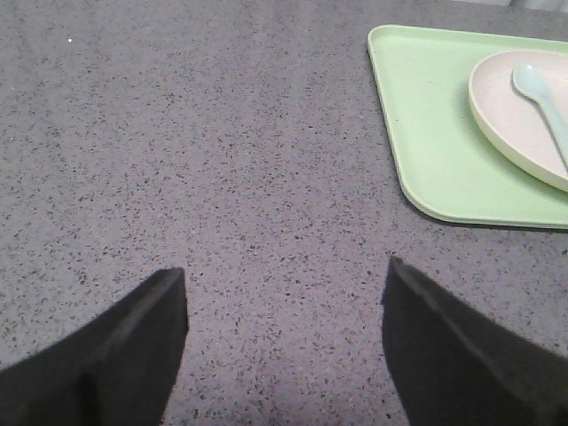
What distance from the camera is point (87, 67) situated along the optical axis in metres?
0.391

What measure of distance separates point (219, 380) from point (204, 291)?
0.052m

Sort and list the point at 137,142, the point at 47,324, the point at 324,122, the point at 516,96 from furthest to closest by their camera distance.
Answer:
the point at 516,96 > the point at 324,122 > the point at 137,142 > the point at 47,324

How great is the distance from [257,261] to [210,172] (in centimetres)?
8.4

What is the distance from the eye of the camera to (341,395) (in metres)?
0.232

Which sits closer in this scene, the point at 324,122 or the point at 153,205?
the point at 153,205

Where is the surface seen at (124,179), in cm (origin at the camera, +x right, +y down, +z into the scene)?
(-11.4, -1.0, 31.2)

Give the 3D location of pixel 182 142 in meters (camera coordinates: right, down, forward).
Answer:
(-0.080, -0.040, 0.342)

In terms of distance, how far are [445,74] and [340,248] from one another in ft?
0.827

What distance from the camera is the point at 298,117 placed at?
0.378 metres

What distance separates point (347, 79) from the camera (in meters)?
0.423

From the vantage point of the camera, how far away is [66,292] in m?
0.253

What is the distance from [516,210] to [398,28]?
248 millimetres

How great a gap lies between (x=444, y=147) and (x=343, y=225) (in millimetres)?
129

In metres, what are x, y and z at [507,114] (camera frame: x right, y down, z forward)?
(0.205, -0.072, 0.404)

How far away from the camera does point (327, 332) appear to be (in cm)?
25.3

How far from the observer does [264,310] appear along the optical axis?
0.258 meters

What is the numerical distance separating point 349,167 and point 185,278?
0.154 metres

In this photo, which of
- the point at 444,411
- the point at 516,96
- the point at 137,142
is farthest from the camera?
the point at 516,96

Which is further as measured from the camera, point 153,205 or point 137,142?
point 137,142

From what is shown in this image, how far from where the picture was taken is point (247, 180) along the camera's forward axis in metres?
0.323

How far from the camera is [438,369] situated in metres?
0.088

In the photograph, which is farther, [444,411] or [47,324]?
[47,324]
